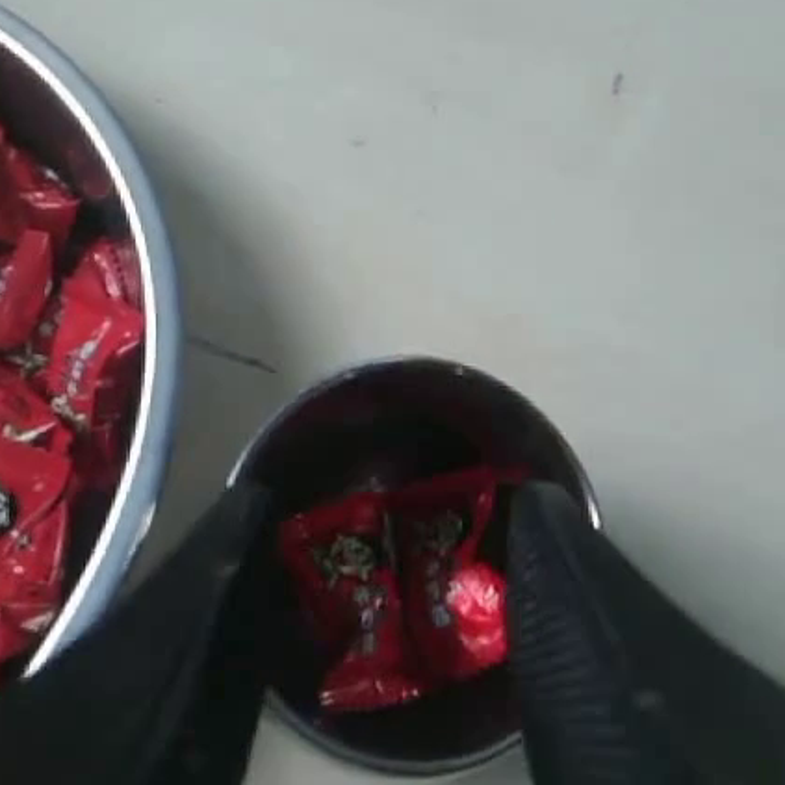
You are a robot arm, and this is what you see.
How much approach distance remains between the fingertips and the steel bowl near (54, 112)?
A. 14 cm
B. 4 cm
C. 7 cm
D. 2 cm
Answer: A
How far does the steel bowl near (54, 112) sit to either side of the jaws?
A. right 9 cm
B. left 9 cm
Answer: B
